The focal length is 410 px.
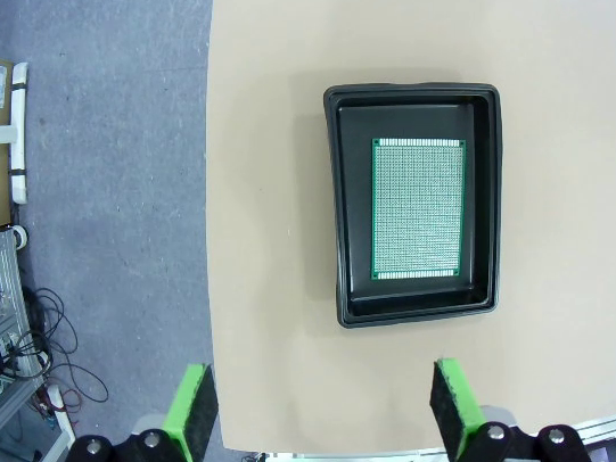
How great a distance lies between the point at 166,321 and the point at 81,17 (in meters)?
1.07

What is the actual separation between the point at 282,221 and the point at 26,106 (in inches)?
51.91

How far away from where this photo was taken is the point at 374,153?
12.72 inches

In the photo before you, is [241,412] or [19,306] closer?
[241,412]

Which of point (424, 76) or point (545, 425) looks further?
point (545, 425)

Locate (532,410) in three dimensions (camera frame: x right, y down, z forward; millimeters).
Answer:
(255, 204, 386)

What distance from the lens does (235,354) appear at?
36.6 cm

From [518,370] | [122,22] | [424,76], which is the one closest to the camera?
[424,76]

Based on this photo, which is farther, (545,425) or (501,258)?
(545,425)

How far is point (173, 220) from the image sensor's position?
123.4 centimetres

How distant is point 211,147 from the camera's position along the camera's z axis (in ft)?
1.06

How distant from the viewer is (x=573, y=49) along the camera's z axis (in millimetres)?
301

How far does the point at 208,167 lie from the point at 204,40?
97.1 cm

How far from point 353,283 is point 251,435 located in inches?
7.81

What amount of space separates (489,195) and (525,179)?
0.06 m

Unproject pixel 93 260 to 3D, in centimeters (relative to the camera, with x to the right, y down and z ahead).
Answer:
(-73.1, 9.4, 126.5)

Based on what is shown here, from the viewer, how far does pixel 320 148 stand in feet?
1.07

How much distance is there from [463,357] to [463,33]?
30.1 centimetres

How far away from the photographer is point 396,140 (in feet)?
1.05

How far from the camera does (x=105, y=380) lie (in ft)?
4.51

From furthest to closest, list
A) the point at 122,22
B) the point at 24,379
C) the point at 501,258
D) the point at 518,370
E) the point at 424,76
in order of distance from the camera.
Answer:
the point at 24,379 > the point at 122,22 > the point at 518,370 > the point at 501,258 > the point at 424,76

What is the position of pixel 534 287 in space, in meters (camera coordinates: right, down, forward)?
(0.219, 0.054, 0.353)

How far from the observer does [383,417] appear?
0.38m
